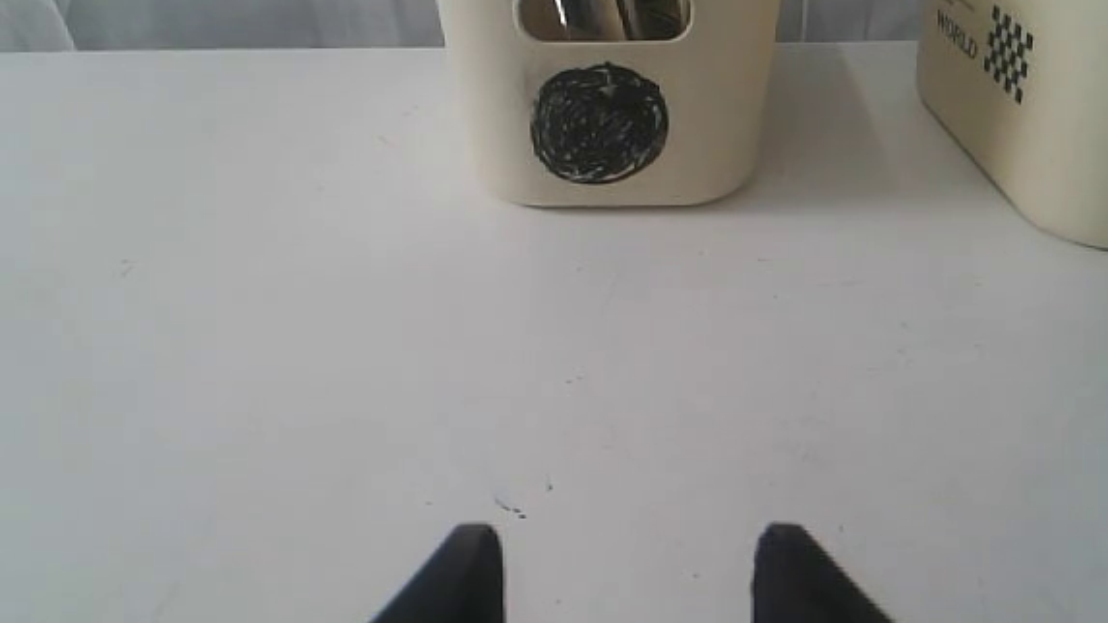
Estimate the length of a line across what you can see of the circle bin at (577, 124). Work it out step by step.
True size ≈ 15.5 cm
Opposite edges: (449, 61), (770, 61)
Apparent size = 770 − 449 = 321 px
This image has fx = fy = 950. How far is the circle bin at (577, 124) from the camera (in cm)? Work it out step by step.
Distance = focal length × true size ÷ apparent size = 950 × 15.5 ÷ 321 = 45.9 cm
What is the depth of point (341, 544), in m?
0.32
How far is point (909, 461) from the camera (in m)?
0.35
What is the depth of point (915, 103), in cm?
60.2
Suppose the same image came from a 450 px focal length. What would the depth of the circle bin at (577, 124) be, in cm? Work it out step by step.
Distance = focal length × true size ÷ apparent size = 450 × 15.5 ÷ 321 = 21.7 cm
